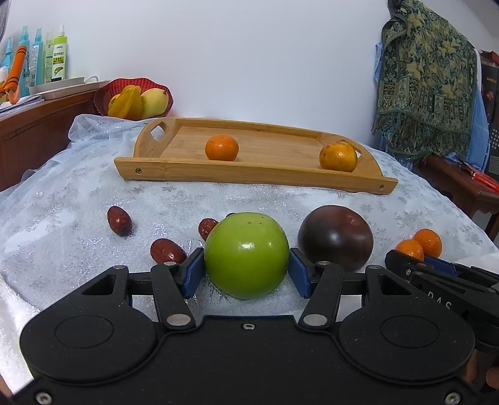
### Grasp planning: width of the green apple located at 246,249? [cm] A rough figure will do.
5 cm, roughly.

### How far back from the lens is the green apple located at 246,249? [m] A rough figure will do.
The depth is 0.12 m.

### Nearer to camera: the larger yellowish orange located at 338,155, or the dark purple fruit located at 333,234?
The closer one is the dark purple fruit.

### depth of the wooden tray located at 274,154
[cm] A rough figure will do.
Roughly 37 cm.

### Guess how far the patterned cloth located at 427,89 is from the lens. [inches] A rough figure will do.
Around 24 in.

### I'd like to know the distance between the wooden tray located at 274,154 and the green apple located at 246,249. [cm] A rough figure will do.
My estimate is 26 cm.

